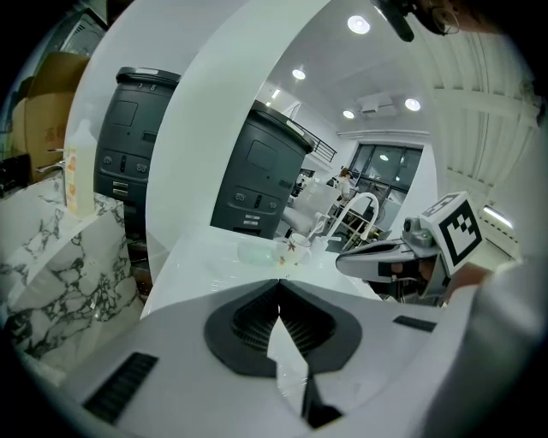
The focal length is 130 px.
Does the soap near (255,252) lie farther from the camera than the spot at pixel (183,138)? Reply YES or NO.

YES

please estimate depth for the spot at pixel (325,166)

6.524 meters

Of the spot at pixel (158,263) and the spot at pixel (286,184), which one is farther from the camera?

the spot at pixel (286,184)

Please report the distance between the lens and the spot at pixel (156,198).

0.297 meters

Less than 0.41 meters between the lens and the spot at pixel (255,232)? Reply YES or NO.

NO

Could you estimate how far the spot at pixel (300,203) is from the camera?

1.546 meters

